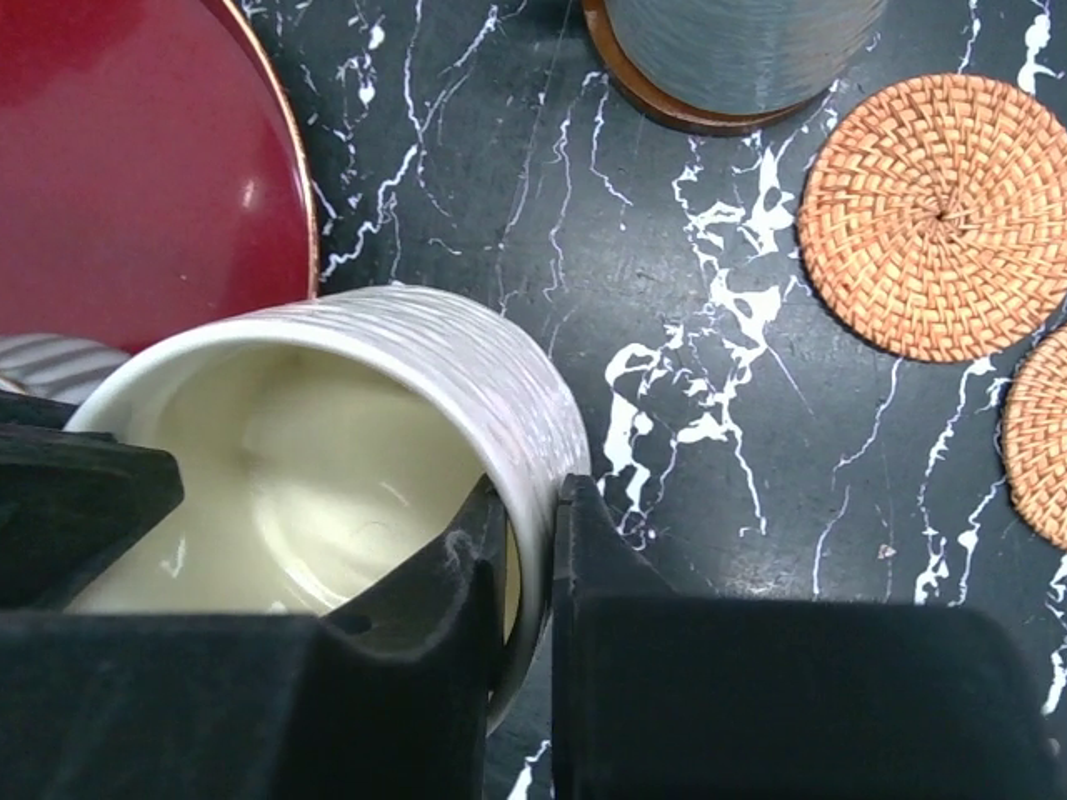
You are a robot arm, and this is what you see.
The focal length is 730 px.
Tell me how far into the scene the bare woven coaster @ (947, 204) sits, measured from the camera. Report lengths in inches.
10.6 inches
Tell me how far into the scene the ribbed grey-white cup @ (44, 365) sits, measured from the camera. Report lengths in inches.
8.8 inches
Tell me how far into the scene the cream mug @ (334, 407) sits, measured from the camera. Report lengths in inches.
6.7 inches
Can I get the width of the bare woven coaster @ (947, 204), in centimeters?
10.8 centimeters
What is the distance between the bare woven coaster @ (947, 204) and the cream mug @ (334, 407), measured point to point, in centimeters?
23.3 centimeters
